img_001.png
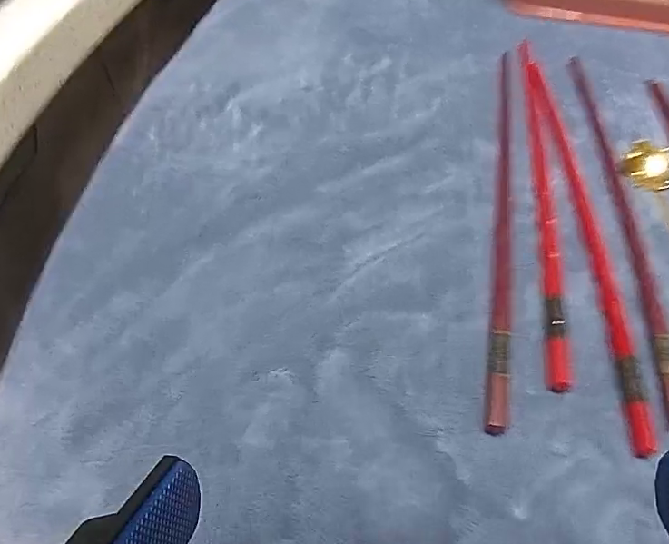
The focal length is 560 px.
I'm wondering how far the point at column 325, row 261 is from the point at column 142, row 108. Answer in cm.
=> About 19 cm.
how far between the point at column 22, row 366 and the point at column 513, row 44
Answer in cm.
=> About 34 cm.
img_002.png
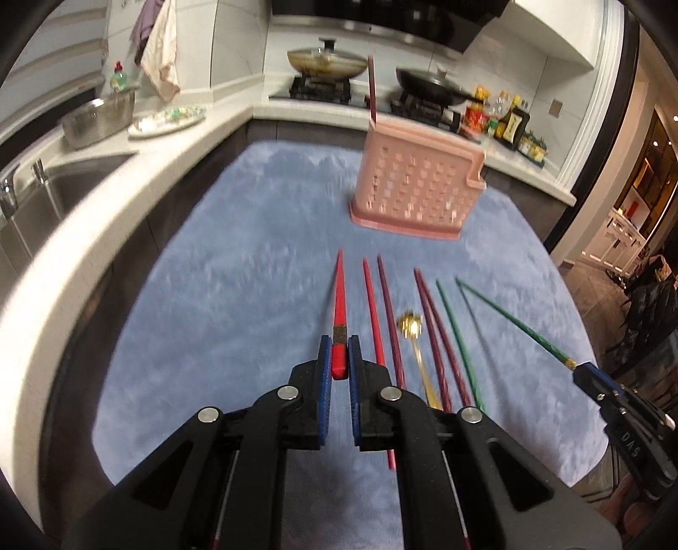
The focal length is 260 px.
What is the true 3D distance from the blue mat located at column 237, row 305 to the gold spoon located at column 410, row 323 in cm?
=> About 18 cm.
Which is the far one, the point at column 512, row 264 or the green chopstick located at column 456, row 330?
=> The point at column 512, row 264.
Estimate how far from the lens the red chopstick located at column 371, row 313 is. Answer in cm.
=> About 28 cm.
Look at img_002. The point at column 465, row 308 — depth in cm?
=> About 30 cm.
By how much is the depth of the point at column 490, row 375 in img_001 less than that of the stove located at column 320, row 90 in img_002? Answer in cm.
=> 60 cm.
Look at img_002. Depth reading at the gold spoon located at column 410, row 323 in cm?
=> About 26 cm.
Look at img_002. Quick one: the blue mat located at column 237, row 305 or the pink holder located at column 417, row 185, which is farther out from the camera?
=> The pink holder.
